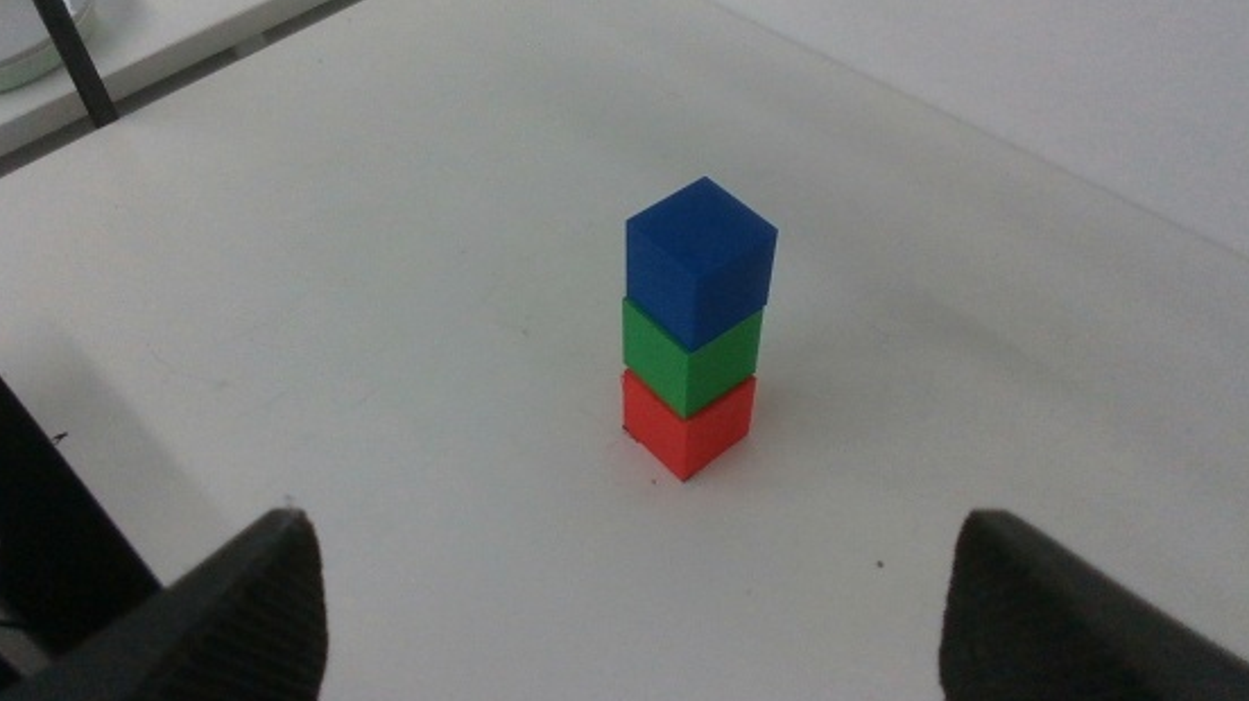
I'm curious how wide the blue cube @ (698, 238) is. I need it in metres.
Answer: About 0.071 meters across.
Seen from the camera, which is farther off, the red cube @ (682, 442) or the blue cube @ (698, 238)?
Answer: the red cube
